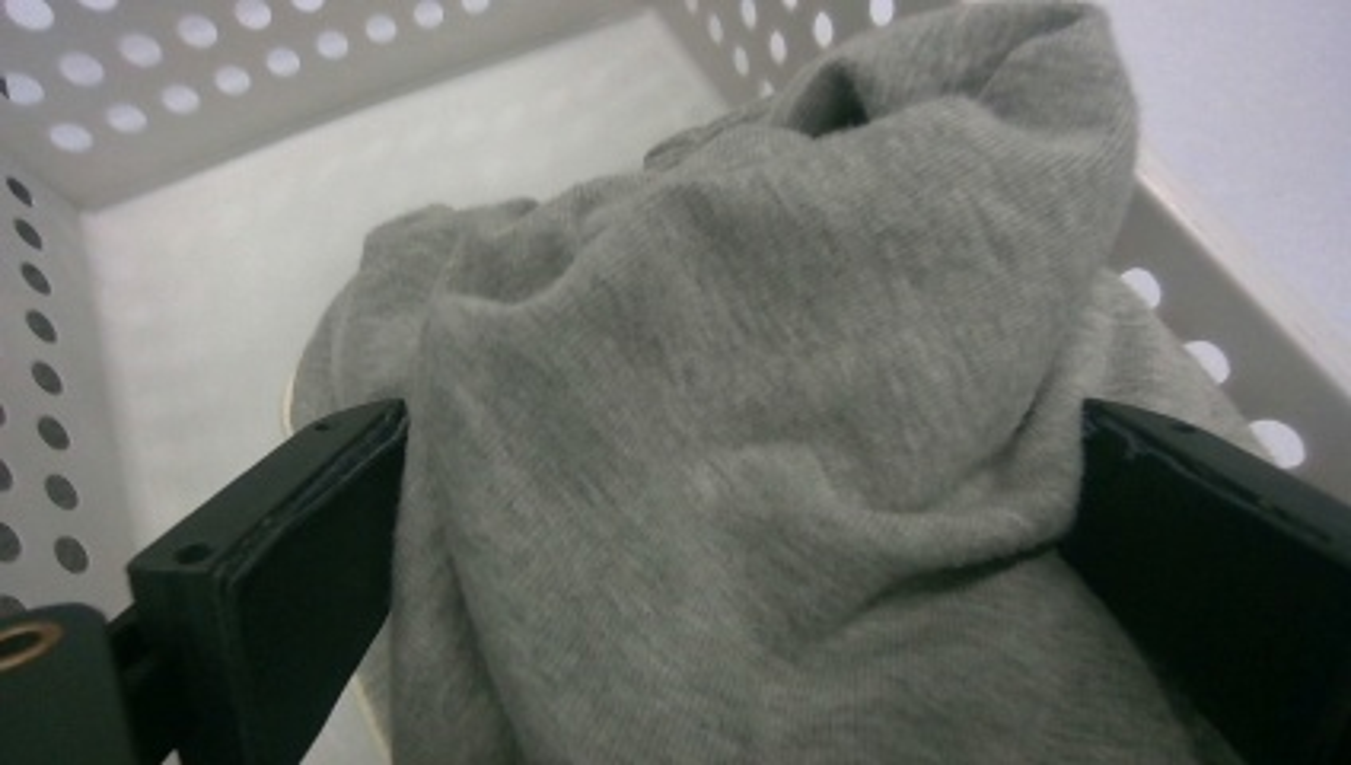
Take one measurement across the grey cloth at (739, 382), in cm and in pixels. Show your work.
Physical span ≈ 15.1 cm
Edge pixels: (297, 382), (1215, 382)
Span in pixels = 1215 - 297 = 918 px
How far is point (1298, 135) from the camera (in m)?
0.218
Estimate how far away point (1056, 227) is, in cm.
7.9
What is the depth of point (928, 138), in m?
0.080
